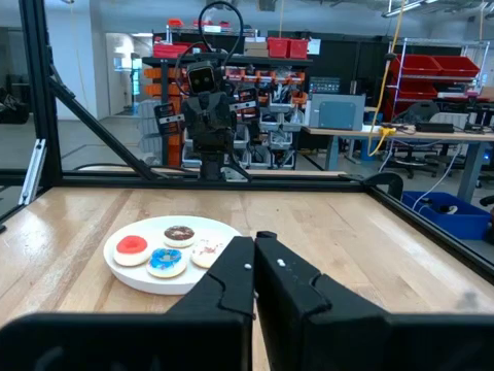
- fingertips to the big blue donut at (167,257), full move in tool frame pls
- 3.2 inches left; 7.2 inches down; 11.0 inches forward
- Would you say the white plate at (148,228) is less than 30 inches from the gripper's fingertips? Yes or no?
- Yes
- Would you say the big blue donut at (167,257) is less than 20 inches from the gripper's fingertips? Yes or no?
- Yes
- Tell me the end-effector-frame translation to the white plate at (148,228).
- 4.9 inches left; 7.3 inches down; 14.4 inches forward
